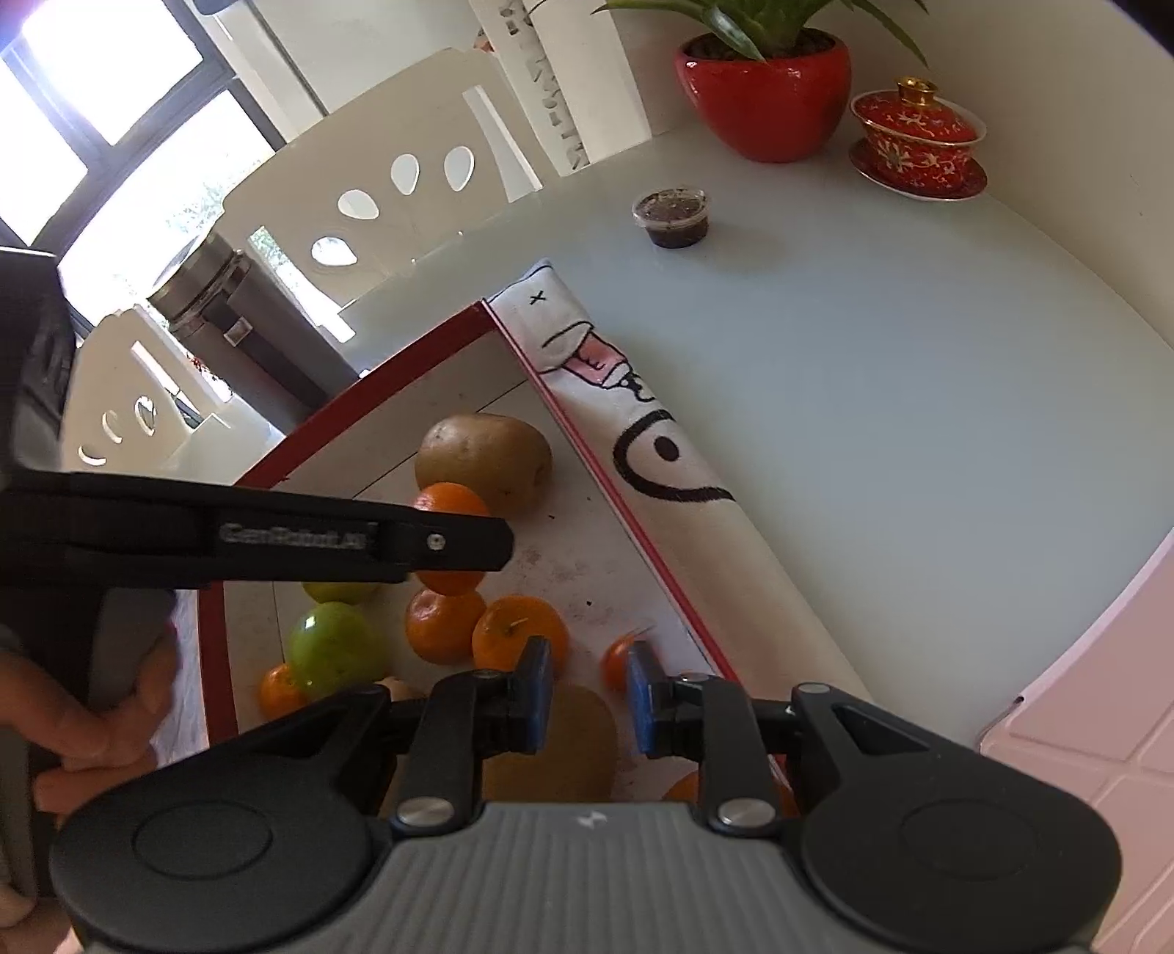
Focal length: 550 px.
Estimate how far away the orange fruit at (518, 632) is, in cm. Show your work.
Actual span ≈ 3.8 cm
Endpoints: (474, 629), (569, 637)
Apparent span = √((569 − 474)² + (637 − 629)²) = 95 px
Distance from the camera = focal length × actual span ÷ apparent span = 550 × 3.8 ÷ 95 = 22.0 cm
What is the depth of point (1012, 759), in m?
0.155
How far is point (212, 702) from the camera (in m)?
0.205
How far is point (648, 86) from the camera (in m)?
0.415
